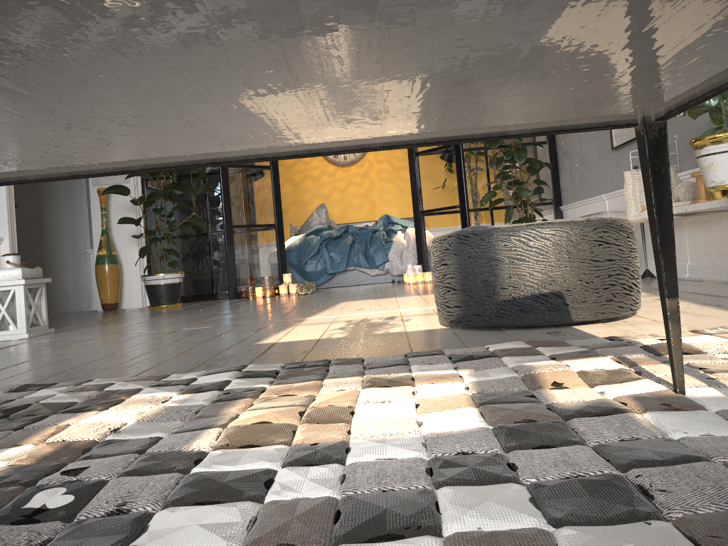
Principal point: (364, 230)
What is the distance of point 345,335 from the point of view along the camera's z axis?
2.30 meters

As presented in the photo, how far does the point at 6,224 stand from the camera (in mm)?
3838

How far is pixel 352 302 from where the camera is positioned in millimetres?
4004

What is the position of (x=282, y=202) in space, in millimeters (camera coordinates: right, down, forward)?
(-1128, -385, 8716)

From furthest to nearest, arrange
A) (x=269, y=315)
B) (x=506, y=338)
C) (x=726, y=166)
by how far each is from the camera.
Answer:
(x=269, y=315) > (x=726, y=166) > (x=506, y=338)

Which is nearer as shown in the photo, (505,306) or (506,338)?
(506,338)

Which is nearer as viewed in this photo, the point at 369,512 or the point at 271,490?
the point at 369,512

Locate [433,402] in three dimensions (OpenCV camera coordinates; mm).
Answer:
(117, 291, 1066)

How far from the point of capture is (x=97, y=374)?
187 centimetres

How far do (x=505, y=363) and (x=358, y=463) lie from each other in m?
0.67

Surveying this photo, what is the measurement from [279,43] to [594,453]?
1.97ft

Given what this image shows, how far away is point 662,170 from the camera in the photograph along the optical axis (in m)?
0.97

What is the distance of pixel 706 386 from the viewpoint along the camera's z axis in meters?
1.01

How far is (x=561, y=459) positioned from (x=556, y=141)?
18.2 ft

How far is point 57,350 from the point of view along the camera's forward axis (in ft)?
8.70

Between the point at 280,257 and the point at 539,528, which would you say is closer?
the point at 539,528

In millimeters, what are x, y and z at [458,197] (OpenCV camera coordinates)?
(843, -285, 5590)

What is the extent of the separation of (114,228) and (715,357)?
5577mm

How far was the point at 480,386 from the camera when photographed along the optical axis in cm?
117

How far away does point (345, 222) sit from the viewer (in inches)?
342

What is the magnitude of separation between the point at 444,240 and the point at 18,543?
1695mm

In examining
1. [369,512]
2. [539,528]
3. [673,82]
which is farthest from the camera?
[673,82]

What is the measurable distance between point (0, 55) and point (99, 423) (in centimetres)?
81
